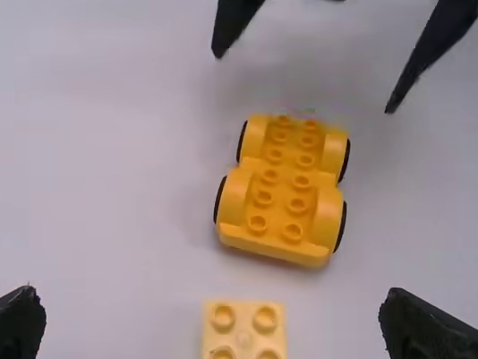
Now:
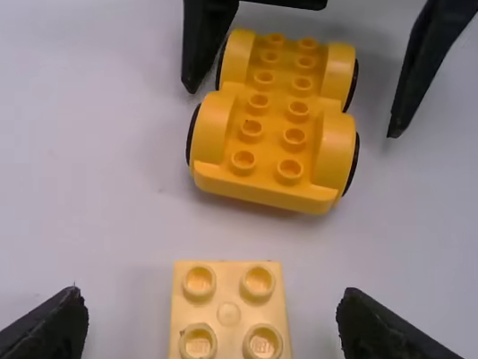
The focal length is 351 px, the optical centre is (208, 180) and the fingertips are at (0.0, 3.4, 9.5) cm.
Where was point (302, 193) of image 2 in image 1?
[301, 250]
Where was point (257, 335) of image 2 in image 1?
[264, 356]
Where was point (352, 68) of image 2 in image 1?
[344, 146]
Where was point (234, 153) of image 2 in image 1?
[250, 217]
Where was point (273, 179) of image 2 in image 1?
[280, 238]
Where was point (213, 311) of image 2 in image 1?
[233, 337]
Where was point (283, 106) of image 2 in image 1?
[289, 179]
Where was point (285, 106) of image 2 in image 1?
[291, 179]
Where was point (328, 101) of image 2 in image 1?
[325, 175]
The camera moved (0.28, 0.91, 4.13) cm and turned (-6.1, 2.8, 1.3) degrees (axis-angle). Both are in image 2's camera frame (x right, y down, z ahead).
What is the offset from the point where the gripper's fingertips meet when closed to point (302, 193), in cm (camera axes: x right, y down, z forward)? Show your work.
In image 1: (301, 250)
Lens distortion: small
With the camera's turn undone = (301, 250) rotated by (6.1, -2.8, -1.3) degrees = (283, 209)
Disparity in x = 283 − 302 = -19 px
Pixels from centre = 283 − 208 = 75 px
Depth = (focal length × move right − pixels from centre × move ahead) / disparity = (351 × 0.28 − 75 × 4.13) / (-19) = (98.28 − 309.75) / (-19) = -211.47 / (-19) = 11.1 cm
Right of the camera = (x − centre x) × depth / focal length = (302 − 208) × 11.1 / 351 = 3.0 cm
Down from the camera = (y − centre y) × depth / focal length = (193 − 180) × 11.1 / 351 = 0.4 cm
From the fingertips = (right, down, depth) − fingertips = (3.0, 0.4, 11.1) − (0.0, 3.4, 9.5) = (3.0, -3.0, 1.6) cm
Between the fingers? no
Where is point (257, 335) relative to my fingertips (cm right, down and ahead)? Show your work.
In image 1: (264, 356)
Lens distortion: small
With the camera's turn undone = (264, 356) rotated by (6.1, -2.8, -1.3) degrees = (248, 309)
Disparity in y = 309 − 335 = -26 px
Pixels from centre = 309 − 180 = 129 px
Depth = (focal length × move down − pixels from centre × move ahead) / disparity = (351 × 0.91 − 129 × 4.13) / (-26) = (319.41 − 532.77) / (-26) = -213.36 / (-26) = 8.2 cm
Right of the camera = (x − centre x) × depth / focal length = (257 − 208) × 8.2 / 351 = 1.1 cm
Down from the camera = (y − centre y) × depth / focal length = (335 − 180) × 8.2 / 351 = 3.6 cm
From the fingertips = (right, down, depth) − fingertips = (1.1, 3.6, 8.2) − (0.0, 3.4, 9.5) = (1.1, 0.2, -1.3) cm
Between the fingers? yes
